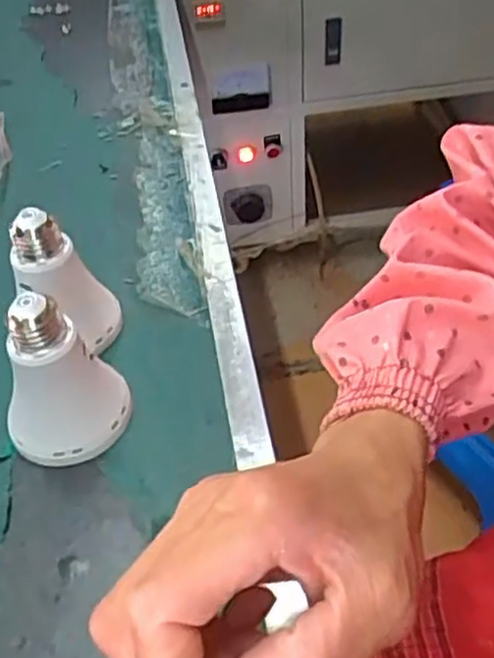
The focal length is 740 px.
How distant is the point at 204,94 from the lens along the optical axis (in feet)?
3.964

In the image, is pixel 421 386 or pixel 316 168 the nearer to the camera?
pixel 421 386

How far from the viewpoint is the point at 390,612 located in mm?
236

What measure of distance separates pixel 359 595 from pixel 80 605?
164 millimetres

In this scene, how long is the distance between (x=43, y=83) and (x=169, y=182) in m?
0.199

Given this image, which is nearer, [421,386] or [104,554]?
[421,386]

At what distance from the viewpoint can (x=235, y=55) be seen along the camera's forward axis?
45.84 inches

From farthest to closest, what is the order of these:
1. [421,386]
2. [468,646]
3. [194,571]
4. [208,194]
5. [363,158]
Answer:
[363,158]
[208,194]
[468,646]
[421,386]
[194,571]

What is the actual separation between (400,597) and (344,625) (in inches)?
0.79

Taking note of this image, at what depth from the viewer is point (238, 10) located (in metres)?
1.119

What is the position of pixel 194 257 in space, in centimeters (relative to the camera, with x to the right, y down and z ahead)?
(-3.5, -4.8, 49.8)

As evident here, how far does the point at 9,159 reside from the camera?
582 millimetres

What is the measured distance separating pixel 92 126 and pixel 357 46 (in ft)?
2.416

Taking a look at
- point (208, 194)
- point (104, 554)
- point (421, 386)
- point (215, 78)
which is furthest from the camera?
point (215, 78)

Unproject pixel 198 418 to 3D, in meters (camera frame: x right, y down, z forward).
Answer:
(-0.026, 0.049, 0.415)

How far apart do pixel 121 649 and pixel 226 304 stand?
0.859ft

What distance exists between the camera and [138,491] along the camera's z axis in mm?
384

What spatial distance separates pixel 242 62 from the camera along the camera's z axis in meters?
1.173

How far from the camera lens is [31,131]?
61.1 centimetres

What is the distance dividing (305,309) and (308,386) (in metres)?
0.202

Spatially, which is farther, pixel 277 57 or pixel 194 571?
pixel 277 57

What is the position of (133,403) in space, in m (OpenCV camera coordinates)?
(-0.064, 0.041, 0.420)

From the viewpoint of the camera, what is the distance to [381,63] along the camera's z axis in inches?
48.83
